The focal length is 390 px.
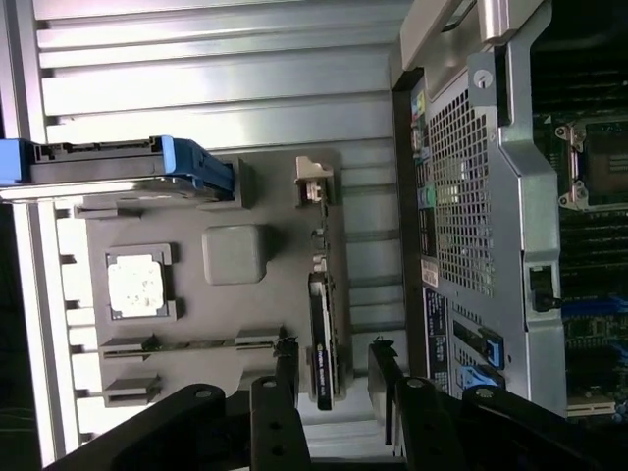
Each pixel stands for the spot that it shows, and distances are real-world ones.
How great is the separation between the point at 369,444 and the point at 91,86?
0.392 metres

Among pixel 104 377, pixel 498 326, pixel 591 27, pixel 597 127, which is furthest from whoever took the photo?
pixel 104 377

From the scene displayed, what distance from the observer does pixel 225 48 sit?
323 mm

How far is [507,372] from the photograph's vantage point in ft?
0.607

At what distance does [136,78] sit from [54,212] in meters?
0.136

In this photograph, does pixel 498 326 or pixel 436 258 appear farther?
pixel 436 258

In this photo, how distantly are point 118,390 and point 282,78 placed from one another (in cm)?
28.9

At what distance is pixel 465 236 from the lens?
225 millimetres

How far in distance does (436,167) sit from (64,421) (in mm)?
381

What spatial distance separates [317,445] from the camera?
1.108ft

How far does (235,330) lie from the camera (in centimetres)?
32.9

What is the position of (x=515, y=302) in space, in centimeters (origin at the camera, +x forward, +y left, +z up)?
(17.2, -9.1, -2.8)

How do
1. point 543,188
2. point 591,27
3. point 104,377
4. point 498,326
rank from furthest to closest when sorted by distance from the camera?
point 104,377 > point 591,27 > point 498,326 > point 543,188

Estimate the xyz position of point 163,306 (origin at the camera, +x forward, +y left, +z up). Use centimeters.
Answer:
(31.4, 12.2, -5.4)

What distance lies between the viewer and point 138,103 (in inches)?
12.85

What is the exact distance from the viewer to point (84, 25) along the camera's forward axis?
0.325 meters

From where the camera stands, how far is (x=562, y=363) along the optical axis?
166mm

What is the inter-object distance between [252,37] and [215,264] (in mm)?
227

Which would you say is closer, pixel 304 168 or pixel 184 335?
pixel 304 168

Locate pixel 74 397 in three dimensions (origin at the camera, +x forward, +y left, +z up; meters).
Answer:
(0.340, 0.213, -0.141)

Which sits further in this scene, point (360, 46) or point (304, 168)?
point (360, 46)

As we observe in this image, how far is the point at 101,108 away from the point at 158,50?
0.227 ft

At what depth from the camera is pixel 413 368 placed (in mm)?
321
